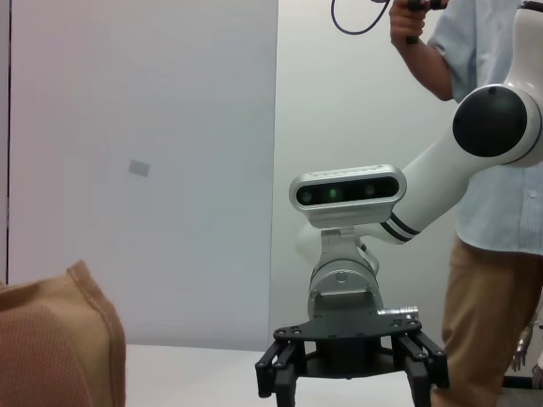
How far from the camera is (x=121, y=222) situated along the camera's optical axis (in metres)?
0.86

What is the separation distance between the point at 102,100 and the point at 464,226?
2.352 feet

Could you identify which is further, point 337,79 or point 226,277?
point 337,79

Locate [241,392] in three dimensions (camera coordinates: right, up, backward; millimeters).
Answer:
(-36, -226, -685)

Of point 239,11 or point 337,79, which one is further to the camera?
point 337,79

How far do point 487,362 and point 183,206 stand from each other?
0.68m

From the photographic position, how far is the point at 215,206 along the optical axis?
0.85 metres

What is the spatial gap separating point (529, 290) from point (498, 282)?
59mm

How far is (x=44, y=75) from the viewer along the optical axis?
0.85m

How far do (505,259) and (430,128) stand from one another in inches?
37.58

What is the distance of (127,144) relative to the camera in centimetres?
85.0

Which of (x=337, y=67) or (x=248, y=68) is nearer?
(x=248, y=68)

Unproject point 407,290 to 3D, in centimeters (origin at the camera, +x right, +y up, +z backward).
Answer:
(50.6, -32.4, -214.0)

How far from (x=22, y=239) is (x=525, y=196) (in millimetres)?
839

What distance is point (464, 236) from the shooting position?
1125mm

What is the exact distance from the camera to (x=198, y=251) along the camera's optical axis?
0.86 meters

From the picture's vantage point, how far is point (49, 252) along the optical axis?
2.872ft

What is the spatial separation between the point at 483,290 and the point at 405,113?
96.4 cm

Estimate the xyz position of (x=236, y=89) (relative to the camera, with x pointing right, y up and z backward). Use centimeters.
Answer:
(-5.1, 16.6, -83.2)

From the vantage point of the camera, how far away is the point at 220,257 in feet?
2.81

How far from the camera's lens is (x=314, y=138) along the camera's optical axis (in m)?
1.96
